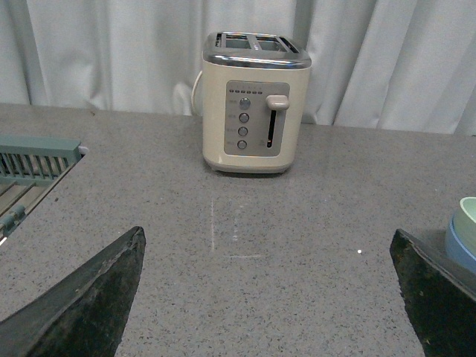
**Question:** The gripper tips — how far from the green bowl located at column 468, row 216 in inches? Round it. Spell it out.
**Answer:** Twelve inches

